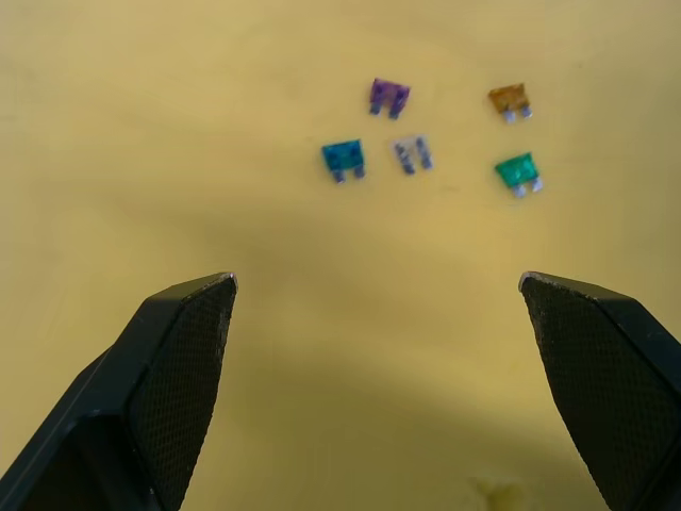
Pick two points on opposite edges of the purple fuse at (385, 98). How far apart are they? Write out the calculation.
Physical span ≈ 1.7 cm
Endpoints: (372, 95), (404, 104)
Apparent span = √((404 − 372)² + (104 − 95)²) = 33 px
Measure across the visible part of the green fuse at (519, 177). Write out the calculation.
Physical span ≈ 1.6 cm
Endpoints: (512, 159), (525, 190)
Apparent span = √((525 − 512)² + (190 − 159)²) = 34 px
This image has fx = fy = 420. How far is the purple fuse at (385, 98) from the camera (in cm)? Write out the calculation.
Depth = focal length × physical span / apparent span = 420 × 1.7 / 33 = 21.6 cm
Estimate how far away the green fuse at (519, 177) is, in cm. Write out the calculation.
Depth = focal length × physical span / apparent span = 420 × 1.6 / 34 = 19.8 cm
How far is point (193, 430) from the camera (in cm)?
7.5
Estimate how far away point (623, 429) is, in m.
0.067
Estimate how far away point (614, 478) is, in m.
0.068
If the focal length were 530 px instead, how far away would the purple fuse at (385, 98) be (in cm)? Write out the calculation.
Depth = focal length × physical span / apparent span = 530 × 1.7 / 33 = 27.3 cm
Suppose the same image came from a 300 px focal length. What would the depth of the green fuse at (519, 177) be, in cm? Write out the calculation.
Depth = focal length × physical span / apparent span = 300 × 1.6 / 34 = 14.1 cm
